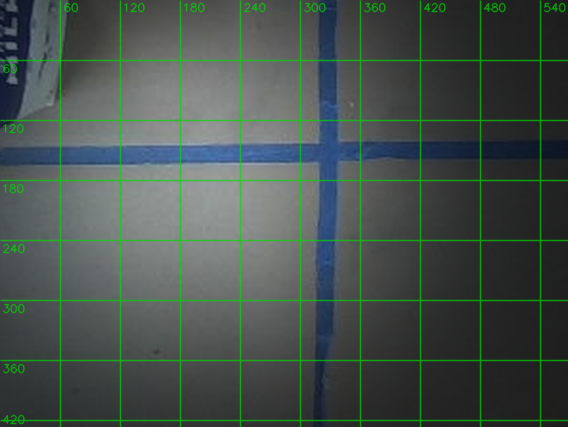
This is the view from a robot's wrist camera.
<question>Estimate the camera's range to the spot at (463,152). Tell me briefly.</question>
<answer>The depth of the spot at (463,152) is 48.8 centimeters.</answer>
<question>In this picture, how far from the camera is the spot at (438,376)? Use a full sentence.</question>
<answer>The z-distance from the camera to the spot at (438,376) is 51.0 centimeters.</answer>
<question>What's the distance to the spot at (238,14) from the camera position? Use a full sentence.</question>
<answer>The range from the camera to the spot at (238,14) is 46.1 centimeters.</answer>
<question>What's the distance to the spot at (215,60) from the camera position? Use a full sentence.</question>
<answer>The spot at (215,60) has a depth from the camera of 46.4 centimeters.</answer>
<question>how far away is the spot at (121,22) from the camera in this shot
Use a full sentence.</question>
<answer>The spot at (121,22) has a depth from the camera of 45.5 centimeters.</answer>
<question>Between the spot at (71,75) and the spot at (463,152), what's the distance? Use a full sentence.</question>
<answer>The 3D distance between the spot at (71,75) and the spot at (463,152) comes to 21.4 centimeters.</answer>
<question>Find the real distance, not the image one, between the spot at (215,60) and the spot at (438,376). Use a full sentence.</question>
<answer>As the crow flies, the spot at (215,60) to the spot at (438,376) is 21.3 centimeters.</answer>
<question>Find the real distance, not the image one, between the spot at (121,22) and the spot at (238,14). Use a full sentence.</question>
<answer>A string stretched from the spot at (121,22) to the spot at (238,14) would measure 6.1 centimeters.</answer>
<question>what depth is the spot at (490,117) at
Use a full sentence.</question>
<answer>The spot at (490,117) appears at a camera distance of 48.5 centimeters.</answer>
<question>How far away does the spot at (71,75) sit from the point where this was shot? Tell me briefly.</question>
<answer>The scene depth at the spot at (71,75) is 45.8 centimeters.</answer>
